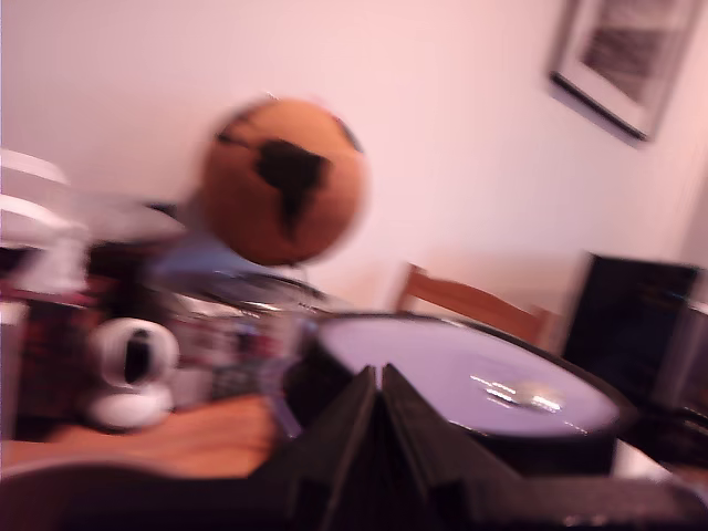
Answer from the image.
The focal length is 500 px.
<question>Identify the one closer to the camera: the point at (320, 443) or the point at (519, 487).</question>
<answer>The point at (519, 487).</answer>
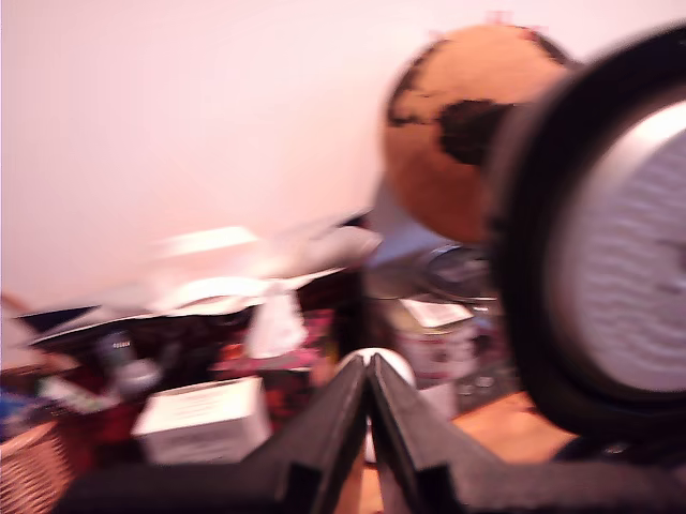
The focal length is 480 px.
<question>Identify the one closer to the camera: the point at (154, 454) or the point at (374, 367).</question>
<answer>The point at (374, 367).</answer>
